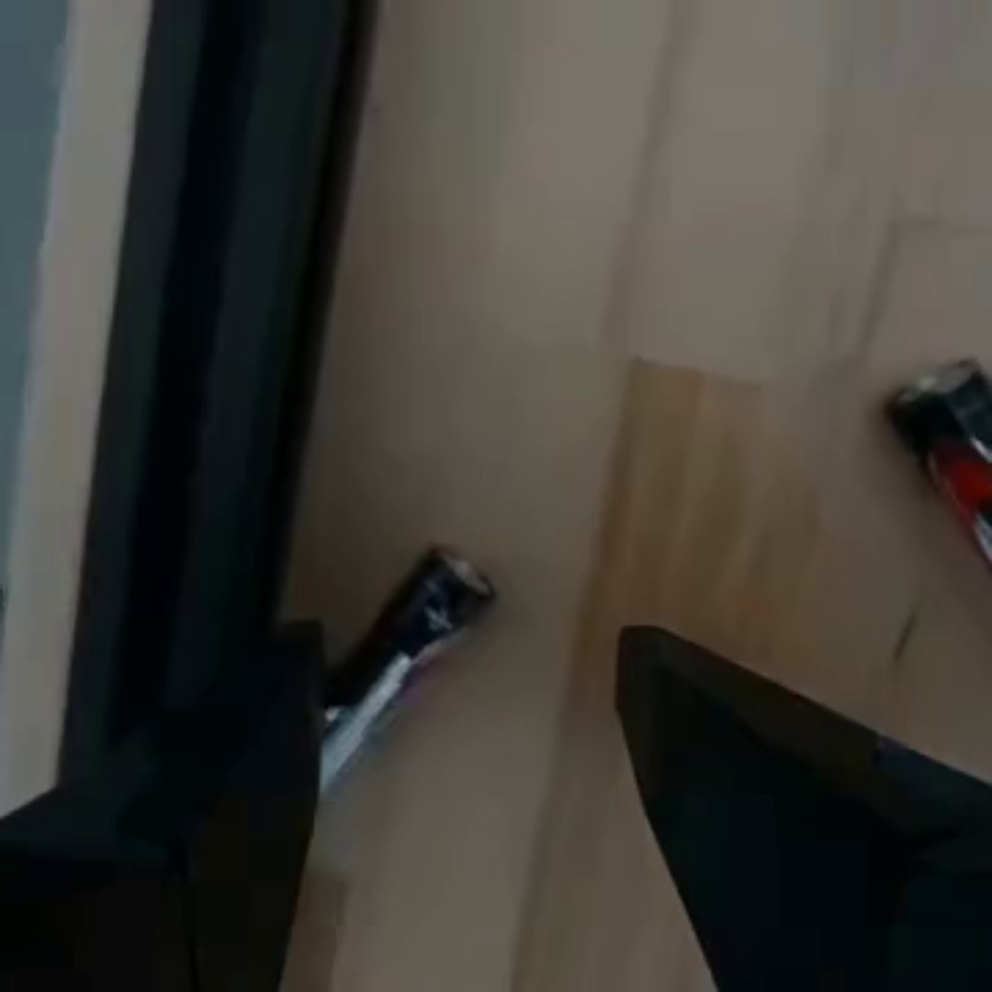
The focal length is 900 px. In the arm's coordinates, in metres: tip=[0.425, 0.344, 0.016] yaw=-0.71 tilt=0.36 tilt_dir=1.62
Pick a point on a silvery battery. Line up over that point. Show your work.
Silvery battery: at (395, 657)
Where the gripper would land: (475, 651)
Error right in the image ≈ -0.010 m
Error up in the image ≈ -0.001 m
Image right, in the arm's axes = (cos(yaw), sin(yaw)) = (cos(-0.71), sin(-0.71)) = (0.758, -0.652)
Image up, in the arm's axes = (-sin(yaw), cos(yaw)) = (0.652, 0.758)
Move = error right · image right + error up · image up = -0.010 · (0.758, -0.652) + (-0.001) · (0.652, 0.758) = (-0.008, 0.006) m
Target = tip + move = (0.425, 0.344) + (-0.008, 0.006) = (0.417, 0.350) m
Distance to move = √((-0.008)² + 0.006²) = 0.010 m
Lined up before the move (within 0.02 m)? 0.010 < 0.02, so yes
